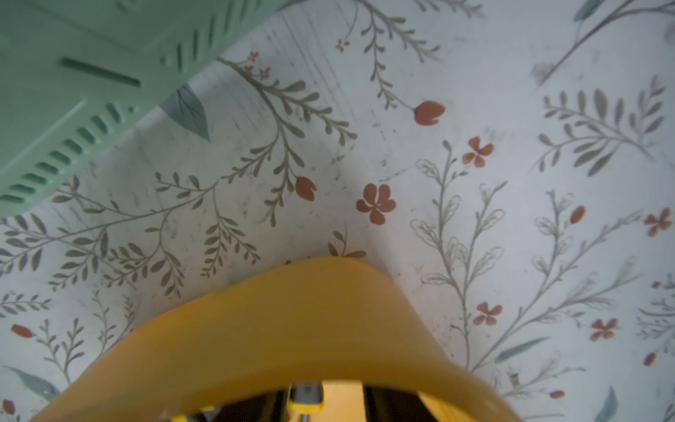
### Can you see if the mint-green slotted book organizer located at (95, 59) is left of the fingertips? Answer in JSON.
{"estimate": true}

### What vertical correction in the tool frame aligns the tool tip with the mint-green slotted book organizer located at (95, 59)? [m] Answer in JSON. Use signs: + is up.
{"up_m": 0.092}

